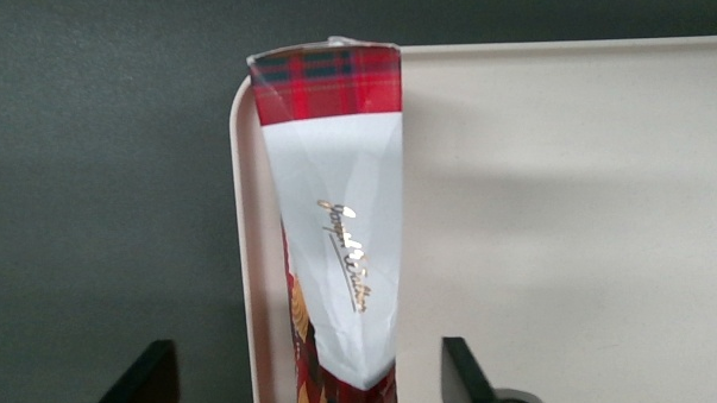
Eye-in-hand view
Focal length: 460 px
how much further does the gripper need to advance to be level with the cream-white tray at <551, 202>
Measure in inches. About 3.2in along the axis.
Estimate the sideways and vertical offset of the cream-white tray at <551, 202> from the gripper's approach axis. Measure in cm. Move the gripper 12.2cm to the right and 3.6cm up.
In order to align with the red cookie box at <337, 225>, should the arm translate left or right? It's right for the red cookie box at <337, 225>.
